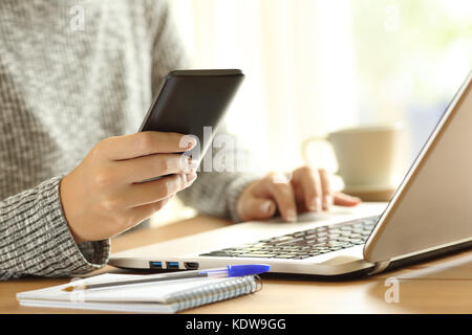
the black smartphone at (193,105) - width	2 inches
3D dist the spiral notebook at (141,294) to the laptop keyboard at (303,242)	8 inches
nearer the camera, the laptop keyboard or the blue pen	the blue pen
